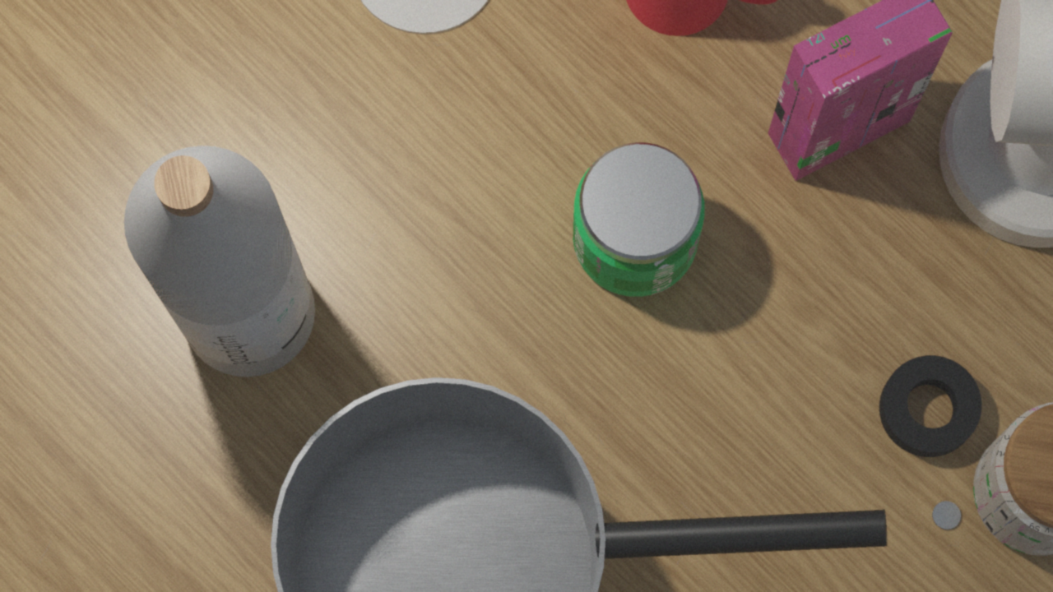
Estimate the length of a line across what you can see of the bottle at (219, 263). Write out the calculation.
Real size ≈ 8.4 cm
Edges: (157, 294), (288, 229)
Apparent size = √((288 - 157)² + (294 - 229)²) = 146 px
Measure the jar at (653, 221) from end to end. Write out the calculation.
Real size ≈ 8.1 cm
Edges: (574, 207), (701, 230)
Apparent size = √((701 - 574)² + (230 - 207)²) = 129 px
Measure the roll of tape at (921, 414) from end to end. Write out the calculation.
Real size ≈ 6.7 cm
Edges: (894, 442), (966, 370)
Apparent size = √((966 - 894)² + (442 - 370)²) = 102 px
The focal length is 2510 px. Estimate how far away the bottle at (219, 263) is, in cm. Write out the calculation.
Depth = focal length × real size / apparent size = 2510 × 8.4 / 146 = 144.4 cm
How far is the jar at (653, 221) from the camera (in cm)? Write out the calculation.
Depth = focal length × real size / apparent size = 2510 × 8.1 / 129 = 157.6 cm
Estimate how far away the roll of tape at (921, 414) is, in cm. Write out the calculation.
Depth = focal length × real size / apparent size = 2510 × 6.7 / 102 = 164.9 cm
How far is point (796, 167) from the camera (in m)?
1.65
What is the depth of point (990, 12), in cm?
169.6
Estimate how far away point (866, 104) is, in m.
1.57
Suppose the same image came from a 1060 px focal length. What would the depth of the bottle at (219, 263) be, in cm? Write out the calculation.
Depth = focal length × real size / apparent size = 1060 × 8.4 / 146 = 61.0 cm
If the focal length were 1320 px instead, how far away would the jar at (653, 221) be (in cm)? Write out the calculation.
Depth = focal length × real size / apparent size = 1320 × 8.1 / 129 = 82.9 cm
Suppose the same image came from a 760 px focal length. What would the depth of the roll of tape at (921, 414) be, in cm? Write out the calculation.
Depth = focal length × real size / apparent size = 760 × 6.7 / 102 = 49.9 cm
